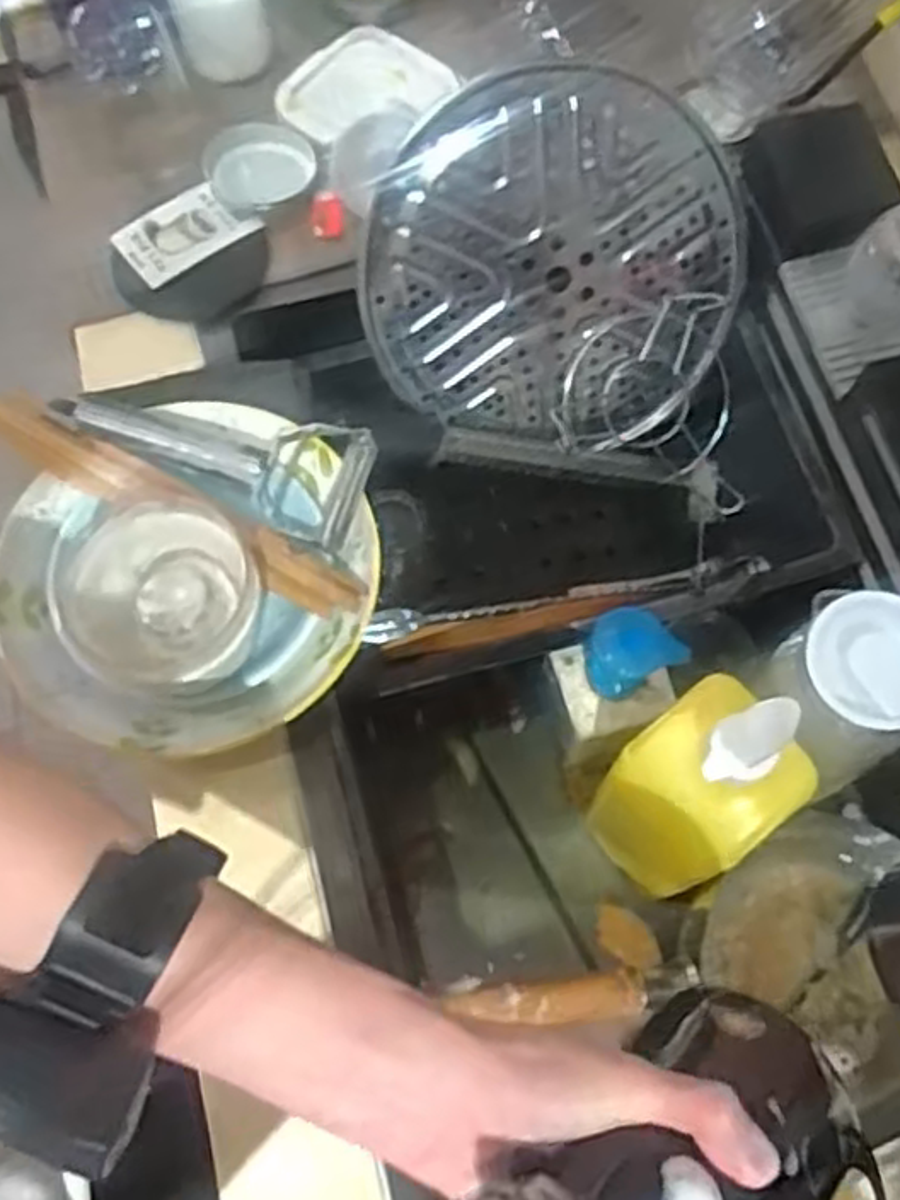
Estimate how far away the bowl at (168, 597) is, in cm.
50.1
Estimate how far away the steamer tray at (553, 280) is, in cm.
66.7
